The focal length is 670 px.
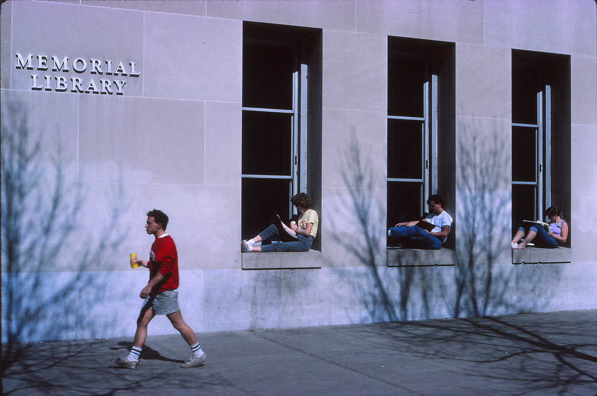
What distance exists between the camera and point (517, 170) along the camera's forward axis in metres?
12.8

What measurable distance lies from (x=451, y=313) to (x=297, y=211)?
3093mm

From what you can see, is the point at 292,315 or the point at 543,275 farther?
the point at 543,275

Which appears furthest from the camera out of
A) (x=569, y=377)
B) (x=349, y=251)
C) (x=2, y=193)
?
(x=349, y=251)

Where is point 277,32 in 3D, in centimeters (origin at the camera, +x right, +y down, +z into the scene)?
(-32, -258, 1045)

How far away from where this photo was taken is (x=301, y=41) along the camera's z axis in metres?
10.8

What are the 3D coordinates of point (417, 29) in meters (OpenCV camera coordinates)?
(1.94, -2.76, 10.98)

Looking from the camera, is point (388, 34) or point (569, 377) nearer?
point (569, 377)

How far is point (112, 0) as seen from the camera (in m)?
9.16

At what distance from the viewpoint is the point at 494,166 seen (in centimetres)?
1149

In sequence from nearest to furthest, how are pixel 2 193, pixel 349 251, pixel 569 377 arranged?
pixel 569 377, pixel 2 193, pixel 349 251

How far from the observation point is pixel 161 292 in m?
7.16

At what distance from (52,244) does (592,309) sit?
9332 mm

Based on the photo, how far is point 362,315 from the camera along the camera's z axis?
1051cm

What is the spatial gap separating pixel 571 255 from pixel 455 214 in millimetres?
2590

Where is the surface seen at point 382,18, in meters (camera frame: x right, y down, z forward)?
(1.34, -2.87, 10.71)

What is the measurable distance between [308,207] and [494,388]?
4.48 meters

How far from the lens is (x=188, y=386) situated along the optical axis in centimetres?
650

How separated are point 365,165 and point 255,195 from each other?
1820 millimetres

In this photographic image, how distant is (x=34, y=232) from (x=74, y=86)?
78.5 inches

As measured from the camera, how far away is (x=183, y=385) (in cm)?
655

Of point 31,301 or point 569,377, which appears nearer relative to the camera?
point 569,377

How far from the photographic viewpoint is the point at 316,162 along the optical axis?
34.2 feet
